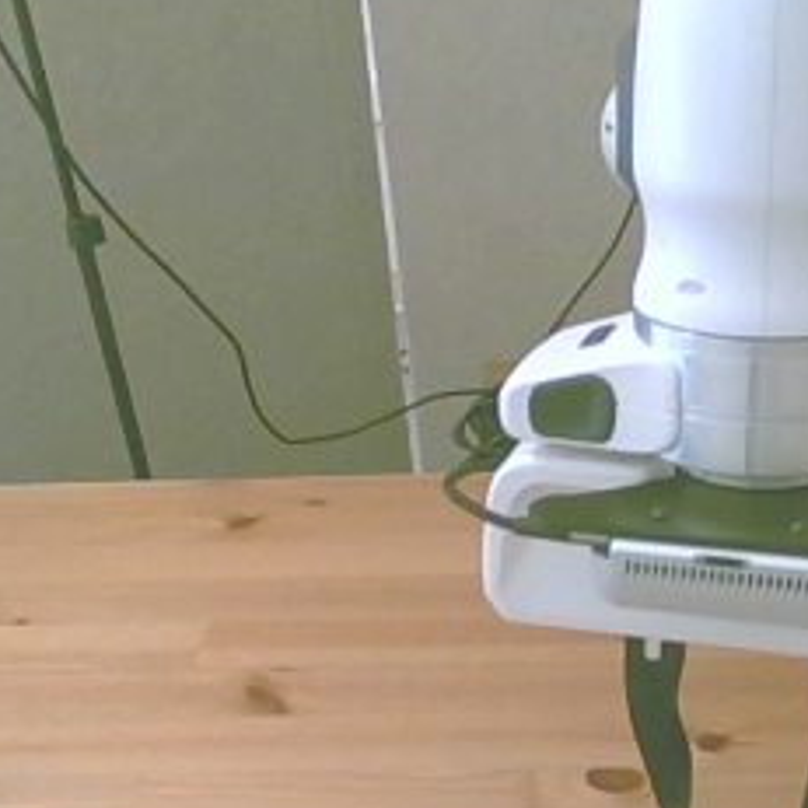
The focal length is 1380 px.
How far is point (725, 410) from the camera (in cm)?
43.0
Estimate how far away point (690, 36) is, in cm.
38.9
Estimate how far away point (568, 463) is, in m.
0.472
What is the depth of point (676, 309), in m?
0.426
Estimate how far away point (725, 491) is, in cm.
45.5
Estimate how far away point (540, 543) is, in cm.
50.0
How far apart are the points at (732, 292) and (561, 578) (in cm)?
13.4
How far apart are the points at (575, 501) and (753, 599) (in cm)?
7.2
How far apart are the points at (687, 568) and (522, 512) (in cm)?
6.2
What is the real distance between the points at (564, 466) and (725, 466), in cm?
6.2
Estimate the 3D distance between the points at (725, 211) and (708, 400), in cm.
5.8
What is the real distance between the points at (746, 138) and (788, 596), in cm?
16.1
